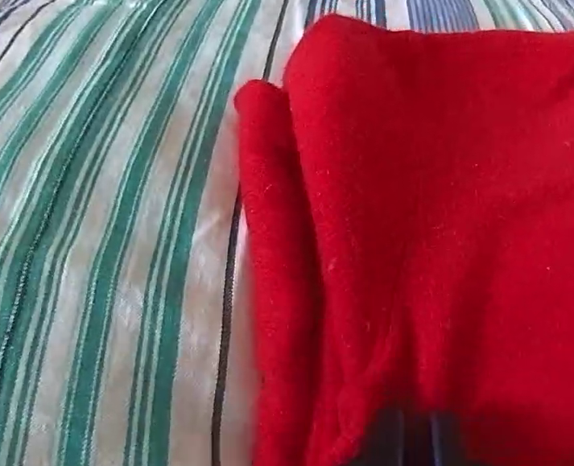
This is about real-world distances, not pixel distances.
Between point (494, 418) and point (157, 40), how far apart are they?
0.645 ft

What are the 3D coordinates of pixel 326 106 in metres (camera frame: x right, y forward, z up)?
(0.012, 0.164, 0.042)

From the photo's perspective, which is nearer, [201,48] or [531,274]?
[531,274]

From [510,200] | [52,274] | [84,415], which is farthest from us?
[510,200]

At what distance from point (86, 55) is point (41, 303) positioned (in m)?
0.114

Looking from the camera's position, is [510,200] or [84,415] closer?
[84,415]

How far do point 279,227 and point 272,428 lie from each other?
0.192 feet

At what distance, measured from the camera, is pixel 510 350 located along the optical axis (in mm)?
118

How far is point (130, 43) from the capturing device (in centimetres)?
20.1

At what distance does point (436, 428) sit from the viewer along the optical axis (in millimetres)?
96

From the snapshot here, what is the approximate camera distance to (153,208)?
15.2cm

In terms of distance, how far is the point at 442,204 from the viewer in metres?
0.152

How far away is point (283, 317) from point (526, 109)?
136 millimetres

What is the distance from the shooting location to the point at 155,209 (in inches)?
5.99

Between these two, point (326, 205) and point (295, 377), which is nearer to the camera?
point (295, 377)

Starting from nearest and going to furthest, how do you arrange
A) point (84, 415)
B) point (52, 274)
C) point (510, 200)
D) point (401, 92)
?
point (84, 415) → point (52, 274) → point (510, 200) → point (401, 92)

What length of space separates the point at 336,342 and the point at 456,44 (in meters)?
0.154

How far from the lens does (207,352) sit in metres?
0.127

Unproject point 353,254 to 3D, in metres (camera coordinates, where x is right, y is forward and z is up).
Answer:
(0.018, 0.135, -0.006)

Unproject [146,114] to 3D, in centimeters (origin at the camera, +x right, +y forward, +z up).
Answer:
(-5.3, 17.6, 4.4)

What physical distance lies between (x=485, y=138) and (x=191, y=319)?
123 millimetres

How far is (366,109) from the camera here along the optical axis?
168mm

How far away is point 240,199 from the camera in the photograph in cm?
16.2
